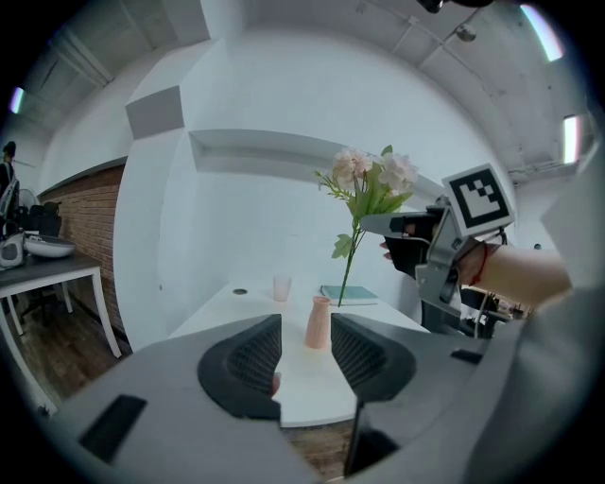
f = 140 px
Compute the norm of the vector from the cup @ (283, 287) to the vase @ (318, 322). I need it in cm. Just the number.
27
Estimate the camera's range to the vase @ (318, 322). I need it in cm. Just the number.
32
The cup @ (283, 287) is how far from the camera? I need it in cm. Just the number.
57
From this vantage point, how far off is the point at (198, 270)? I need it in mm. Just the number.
648
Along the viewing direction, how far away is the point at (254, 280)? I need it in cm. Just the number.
70
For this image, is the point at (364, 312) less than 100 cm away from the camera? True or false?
True
